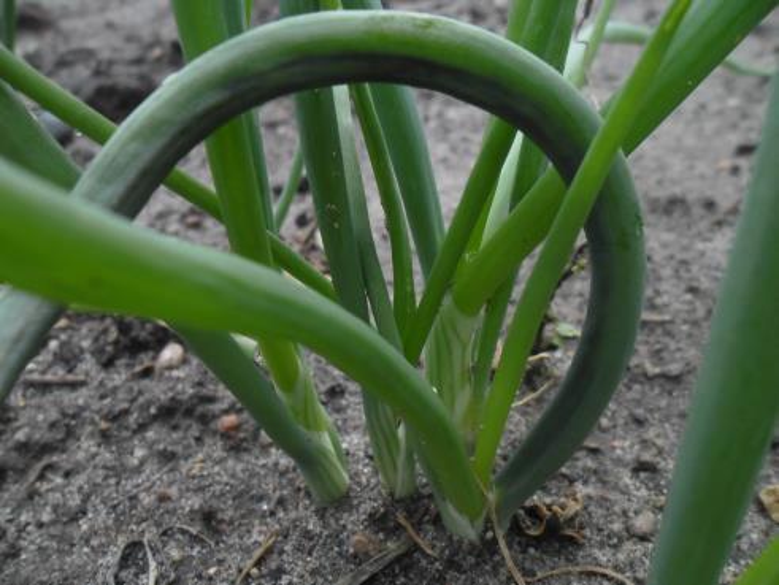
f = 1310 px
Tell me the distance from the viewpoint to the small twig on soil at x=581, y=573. 37.5 cm
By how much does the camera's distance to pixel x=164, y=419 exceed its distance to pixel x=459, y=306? 9.6 cm
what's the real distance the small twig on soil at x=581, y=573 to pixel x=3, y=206 21.9 cm
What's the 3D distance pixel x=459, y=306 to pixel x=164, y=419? 14.2 cm
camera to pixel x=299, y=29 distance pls 27.7 cm
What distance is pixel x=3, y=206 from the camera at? 21.8 cm
